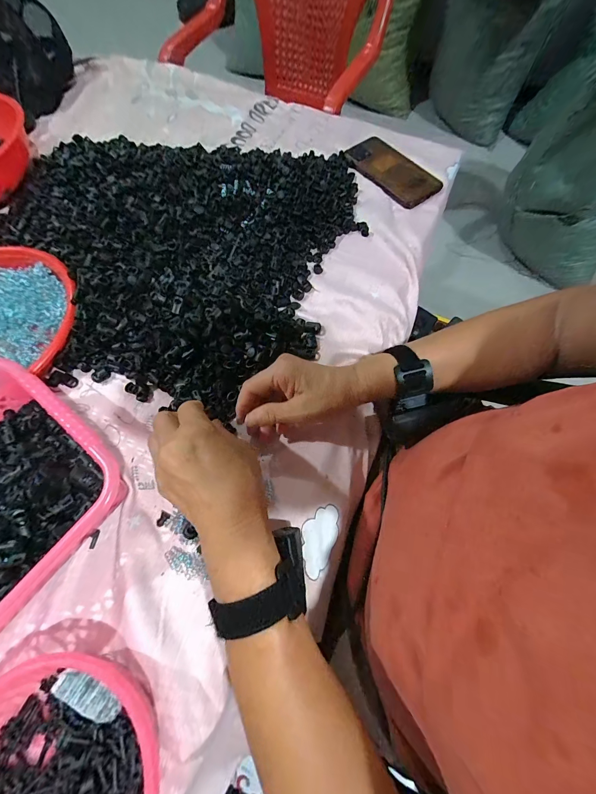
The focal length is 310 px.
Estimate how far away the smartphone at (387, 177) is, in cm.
50.5
